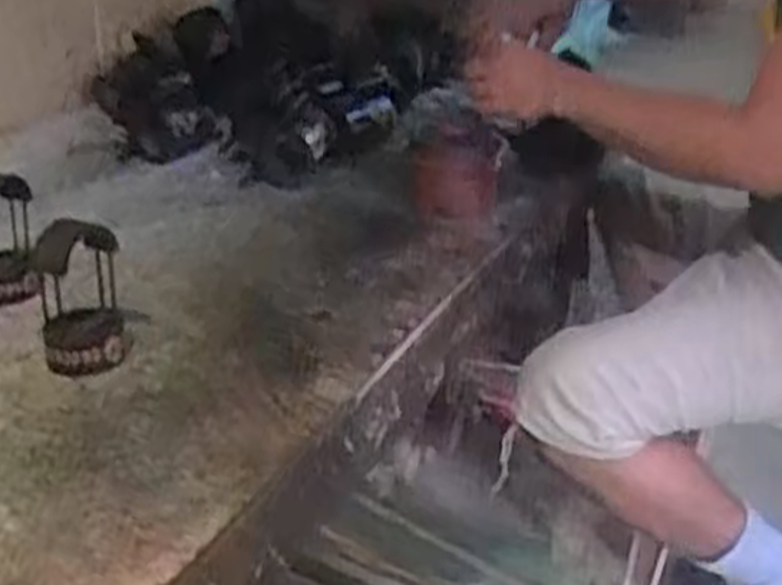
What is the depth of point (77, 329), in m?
0.881
